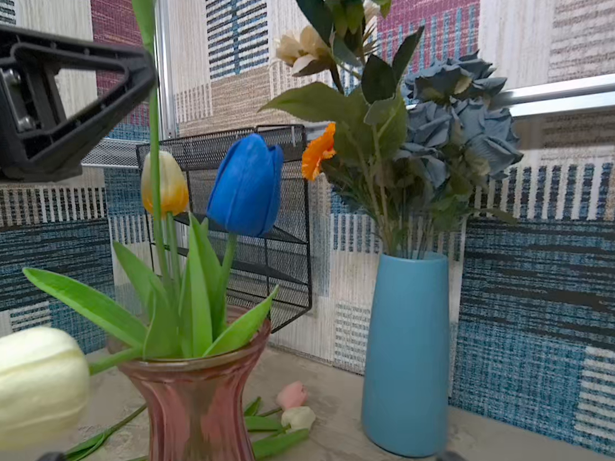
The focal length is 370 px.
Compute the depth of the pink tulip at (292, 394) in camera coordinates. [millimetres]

497 mm

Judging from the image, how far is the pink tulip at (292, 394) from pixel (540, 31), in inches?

20.2 in

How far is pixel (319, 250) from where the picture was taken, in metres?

0.705 m

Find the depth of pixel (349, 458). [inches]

16.9 in

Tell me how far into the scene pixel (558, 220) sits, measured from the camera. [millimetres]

520 mm

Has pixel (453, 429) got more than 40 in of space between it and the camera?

no

